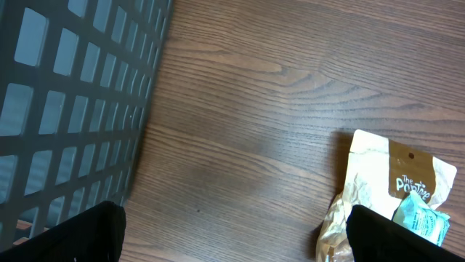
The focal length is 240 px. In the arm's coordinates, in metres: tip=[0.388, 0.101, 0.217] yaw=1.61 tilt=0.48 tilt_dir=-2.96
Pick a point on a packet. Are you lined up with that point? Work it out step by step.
Packet: at (425, 221)
Going straight down, the gripper lands at: (243, 159)
Error right in the picture ≈ 0.186 m
Error up in the picture ≈ -0.053 m
Picture right, in the arm's axes = (cos(yaw), sin(yaw)) = (cos(1.61), sin(1.61)) = (-0.039, 0.999)
Picture up, in the arm's axes = (-sin(yaw), cos(yaw)) = (-0.999, -0.039)
Move = error right × picture right + error up × picture up = 0.186 × (-0.039, 0.999) + (-0.053) × (-0.999, -0.039) = (0.046, 0.188) m
Goal = tip + move = (0.388, 0.101) + (0.046, 0.188) = (0.434, 0.289) m
Length of the move = √(0.046² + 0.188²) = 0.194 m
Lined up (within 0.02 m)? 0.194 ≥ 0.02, so no
